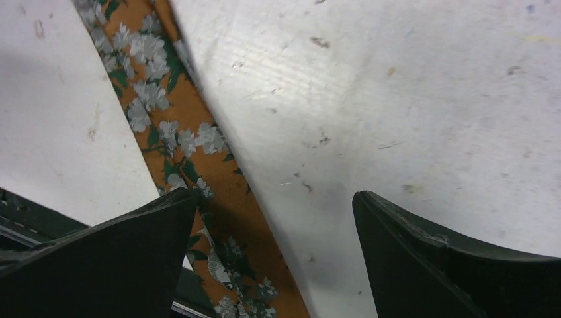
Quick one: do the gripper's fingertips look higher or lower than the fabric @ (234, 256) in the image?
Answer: higher
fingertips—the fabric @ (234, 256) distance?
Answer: roughly 4.6 cm
